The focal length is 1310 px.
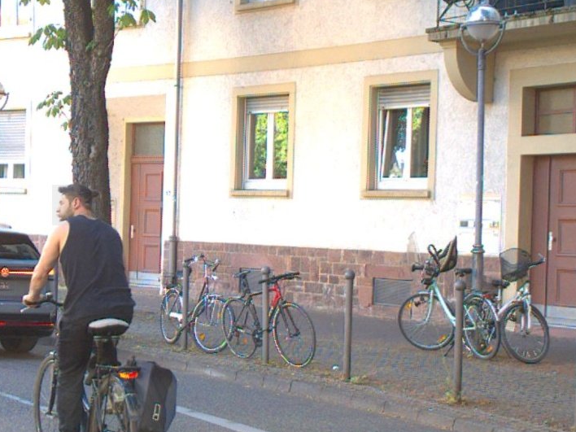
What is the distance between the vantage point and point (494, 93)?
1871 centimetres

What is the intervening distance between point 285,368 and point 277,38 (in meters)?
9.40

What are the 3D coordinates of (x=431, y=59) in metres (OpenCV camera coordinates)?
(2.09, -2.19, 19.72)

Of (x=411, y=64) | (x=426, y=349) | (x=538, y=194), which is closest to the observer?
(x=426, y=349)

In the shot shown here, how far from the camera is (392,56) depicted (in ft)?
66.6

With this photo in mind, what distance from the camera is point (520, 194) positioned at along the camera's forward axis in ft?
60.3

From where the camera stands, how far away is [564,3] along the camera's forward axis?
17261 millimetres

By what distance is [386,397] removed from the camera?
1191cm

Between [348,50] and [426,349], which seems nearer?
[426,349]

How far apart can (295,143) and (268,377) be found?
8629 millimetres

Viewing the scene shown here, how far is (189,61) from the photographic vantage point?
23542 mm

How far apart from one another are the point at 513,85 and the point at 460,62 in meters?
0.82

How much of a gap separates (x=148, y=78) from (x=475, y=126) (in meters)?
7.48

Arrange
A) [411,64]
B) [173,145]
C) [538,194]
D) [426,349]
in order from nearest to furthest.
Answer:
[426,349]
[538,194]
[411,64]
[173,145]

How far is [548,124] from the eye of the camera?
1865cm

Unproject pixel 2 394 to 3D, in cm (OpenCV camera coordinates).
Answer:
(-250, 150, 1132)

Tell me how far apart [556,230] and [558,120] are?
1520mm

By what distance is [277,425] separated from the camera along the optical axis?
1031 centimetres

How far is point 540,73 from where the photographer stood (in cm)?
1810

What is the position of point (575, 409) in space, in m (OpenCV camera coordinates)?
(2.34, 1.51, 11.04)

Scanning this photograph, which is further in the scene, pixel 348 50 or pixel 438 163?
pixel 348 50

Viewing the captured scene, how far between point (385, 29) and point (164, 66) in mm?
5149

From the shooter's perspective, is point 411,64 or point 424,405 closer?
point 424,405
